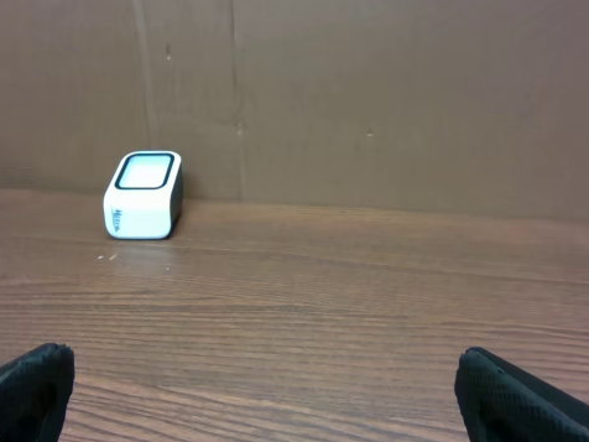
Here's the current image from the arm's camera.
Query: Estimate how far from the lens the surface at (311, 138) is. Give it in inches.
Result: Roughly 23.1 inches.
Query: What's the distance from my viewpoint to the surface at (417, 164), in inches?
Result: Roughly 22.9 inches.
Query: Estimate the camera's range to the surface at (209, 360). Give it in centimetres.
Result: Roughly 33.6 centimetres.
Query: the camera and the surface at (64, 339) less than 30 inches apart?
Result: Yep.
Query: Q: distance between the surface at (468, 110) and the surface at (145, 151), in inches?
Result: Roughly 17.8 inches.
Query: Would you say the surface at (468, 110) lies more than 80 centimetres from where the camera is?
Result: Nope.
